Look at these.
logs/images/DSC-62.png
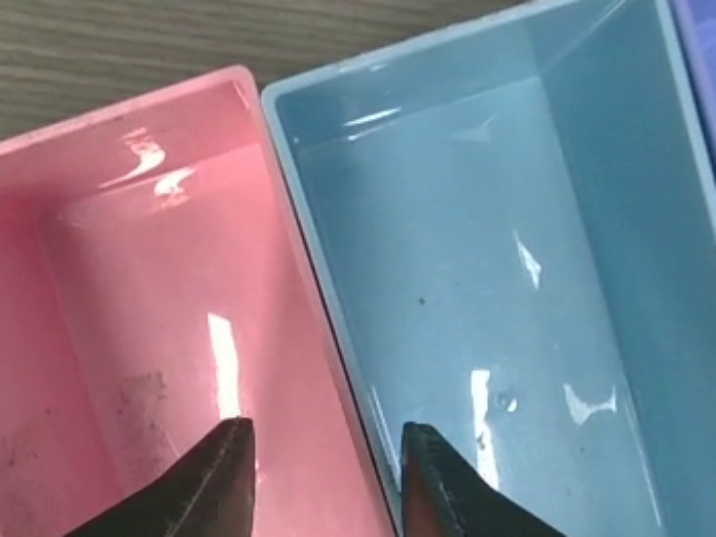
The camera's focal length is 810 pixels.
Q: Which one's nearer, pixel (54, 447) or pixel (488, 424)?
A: pixel (54, 447)
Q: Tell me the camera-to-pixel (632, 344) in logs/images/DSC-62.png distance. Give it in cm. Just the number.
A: 20.9
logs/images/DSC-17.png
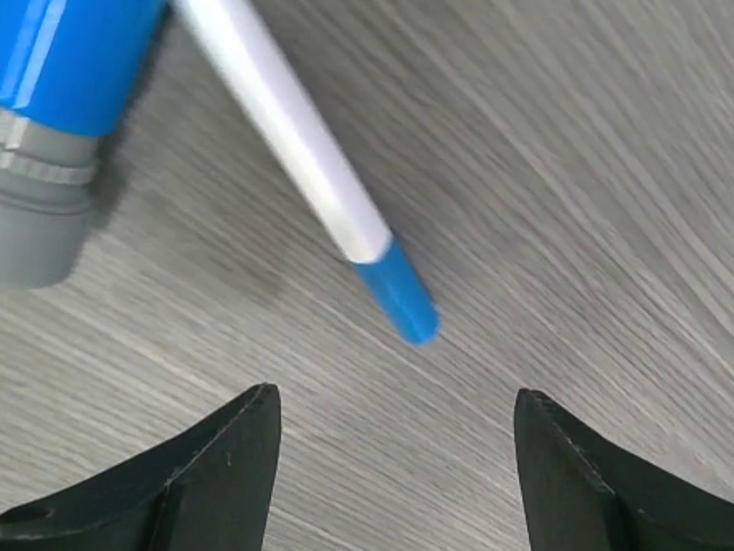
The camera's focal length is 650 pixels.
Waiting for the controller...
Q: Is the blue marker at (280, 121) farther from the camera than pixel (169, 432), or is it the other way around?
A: pixel (169, 432)
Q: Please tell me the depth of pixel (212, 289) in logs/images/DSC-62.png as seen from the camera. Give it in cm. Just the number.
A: 21.7
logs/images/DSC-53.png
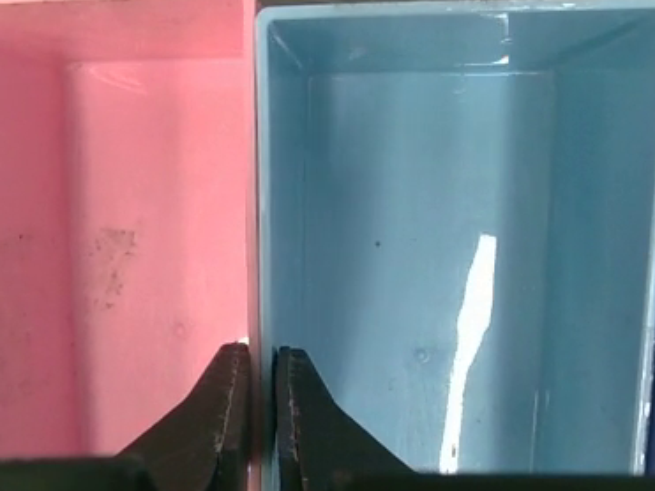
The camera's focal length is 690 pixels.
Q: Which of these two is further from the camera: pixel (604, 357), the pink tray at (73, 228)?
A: pink tray at (73, 228)
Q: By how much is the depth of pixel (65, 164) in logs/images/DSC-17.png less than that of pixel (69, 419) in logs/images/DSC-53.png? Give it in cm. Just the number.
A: 7.4
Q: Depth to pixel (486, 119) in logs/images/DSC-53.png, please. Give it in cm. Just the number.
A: 19.2
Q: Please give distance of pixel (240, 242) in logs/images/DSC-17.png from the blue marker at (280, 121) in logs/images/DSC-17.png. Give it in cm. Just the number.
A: 3.4
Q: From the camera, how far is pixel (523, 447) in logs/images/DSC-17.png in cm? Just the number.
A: 12.9
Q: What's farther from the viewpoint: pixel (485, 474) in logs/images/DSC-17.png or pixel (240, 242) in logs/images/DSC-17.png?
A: pixel (485, 474) in logs/images/DSC-17.png
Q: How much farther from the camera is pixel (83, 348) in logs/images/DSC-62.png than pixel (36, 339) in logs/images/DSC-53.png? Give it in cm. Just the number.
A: 3.1
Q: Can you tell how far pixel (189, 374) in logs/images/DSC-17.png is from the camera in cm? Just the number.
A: 18.0
